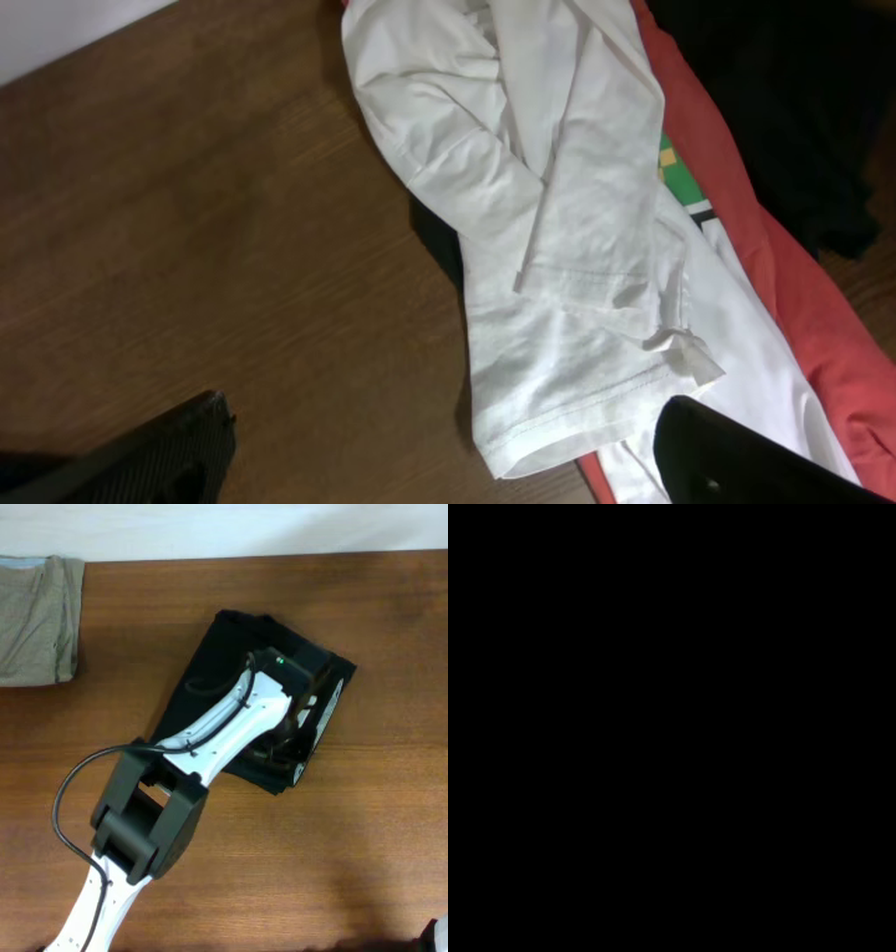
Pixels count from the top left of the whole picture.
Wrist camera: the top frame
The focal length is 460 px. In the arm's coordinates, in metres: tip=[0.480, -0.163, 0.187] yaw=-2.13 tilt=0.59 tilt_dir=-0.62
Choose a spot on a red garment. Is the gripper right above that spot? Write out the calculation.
Red garment: at (799, 282)
Where the gripper would land: (431, 354)
Offset right in the image ≈ 0.225 m
Offset up in the image ≈ 0.046 m
Image right, in the arm's axes = (cos(yaw), sin(yaw)) = (cos(-2.13), sin(-2.13)) = (-0.531, -0.848)
Image up, in the arm's axes = (-sin(yaw), cos(yaw)) = (0.848, -0.531)
Move = offset right · image right + offset up · image up = 0.225 · (-0.531, -0.848) + 0.046 · (0.848, -0.531) = (-0.080, -0.215) m
Target = tip + move = (0.480, -0.163) + (-0.080, -0.215) = (0.400, -0.378) m
Length of the move = √((-0.080)² + (-0.215)²) = 0.229 m
Lined up (within 0.02 m)? 0.229 ≥ 0.02, so no
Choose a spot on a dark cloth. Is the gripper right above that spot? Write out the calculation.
Dark cloth: at (799, 98)
Where the gripper would land: (431, 354)
Offset right in the image ≈ 0.240 m
Offset up in the image ≈ 0.168 m
Image right, in the arm's axes = (cos(yaw), sin(yaw)) = (cos(-2.13), sin(-2.13)) = (-0.531, -0.848)
Image up, in the arm's axes = (-sin(yaw), cos(yaw)) = (0.848, -0.531)
Move = offset right · image right + offset up · image up = 0.240 · (-0.531, -0.848) + 0.168 · (0.848, -0.531) = (0.015, -0.293) m
Target = tip + move = (0.480, -0.163) + (0.015, -0.293) = (0.495, -0.456) m
Length of the move = √(0.015² + (-0.293)²) = 0.293 m
Lined up (within 0.02 m)? 0.293 ≥ 0.02, so no
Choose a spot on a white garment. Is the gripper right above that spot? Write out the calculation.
White garment: at (560, 238)
Where the gripper would land: (431, 354)
Offset right in the image ≈ 0.074 m
Offset up in the image ≈ 0.069 m
Image right, in the arm's axes = (cos(yaw), sin(yaw)) = (cos(-2.13), sin(-2.13)) = (-0.531, -0.848)
Image up, in the arm's axes = (-sin(yaw), cos(yaw)) = (0.848, -0.531)
Move = offset right · image right + offset up · image up = 0.074 · (-0.531, -0.848) + 0.069 · (0.848, -0.531) = (0.019, -0.099) m
Target = tip + move = (0.480, -0.163) + (0.019, -0.099) = (0.499, -0.262) m
Length of the move = √(0.019² + (-0.099)²) = 0.101 m
Lined up (within 0.02 m)? 0.101 ≥ 0.02, so no
